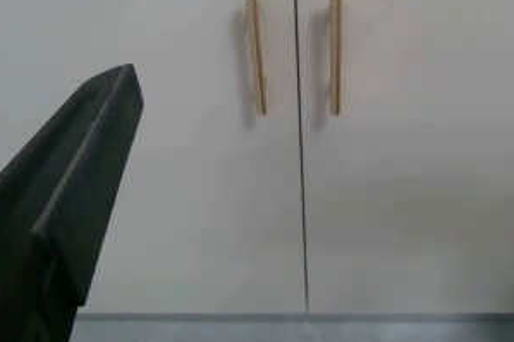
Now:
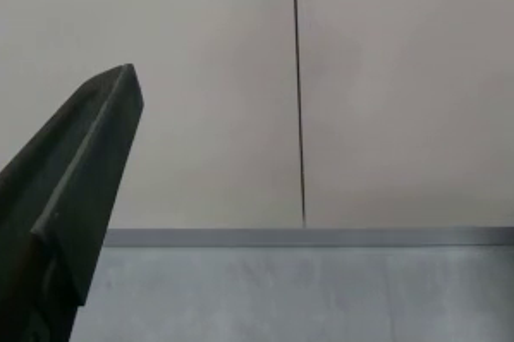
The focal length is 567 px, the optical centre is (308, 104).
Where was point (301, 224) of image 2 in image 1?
[304, 309]
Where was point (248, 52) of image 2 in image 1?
[262, 192]
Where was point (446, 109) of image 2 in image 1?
[426, 231]
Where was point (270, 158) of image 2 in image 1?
[279, 264]
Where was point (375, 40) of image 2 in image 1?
[367, 185]
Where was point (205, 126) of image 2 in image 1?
[224, 242]
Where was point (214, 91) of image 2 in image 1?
[232, 219]
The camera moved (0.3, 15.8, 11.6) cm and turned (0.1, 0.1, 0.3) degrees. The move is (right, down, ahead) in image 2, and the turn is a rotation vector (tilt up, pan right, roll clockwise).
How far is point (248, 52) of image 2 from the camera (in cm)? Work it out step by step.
In image 1: (262, 192)
Lens distortion: small
With the camera's turn undone = (262, 192) rotated by (-0.1, -0.1, -0.3) degrees = (261, 193)
Shift in y = 193 - 52 = 141 px
Pixels from centre = 193 - 104 = 89 px
Depth = (focal length · move down - pixels from centre · move ahead) / shift = (567 · 15.8 - 89 · 11.6) / 141 = (8958.6 - 1032.4) / 141 = 7926.2 / 141 = 56.2 cm
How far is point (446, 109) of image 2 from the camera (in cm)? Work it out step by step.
In image 1: (426, 231)
Lens distortion: small
With the camera's turn undone = (426, 231) rotated by (-0.1, -0.1, -0.3) degrees = (426, 231)
Shift in y = 231 - 109 = 122 px
Pixels from centre = 231 - 104 = 127 px
Depth = (focal length · move down - pixels from centre · move ahead) / shift = (567 · 15.8 - 127 · 11.6) / 122 = (8958.6 - 1473.2) / 122 = 7485.4 / 122 = 61.4 cm
